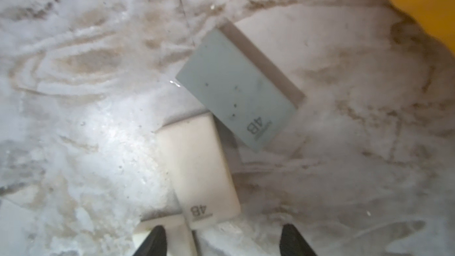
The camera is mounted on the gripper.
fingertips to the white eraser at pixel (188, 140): left by 15 mm; up by 38 mm; forward by 13 mm
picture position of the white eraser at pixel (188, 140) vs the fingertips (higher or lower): higher
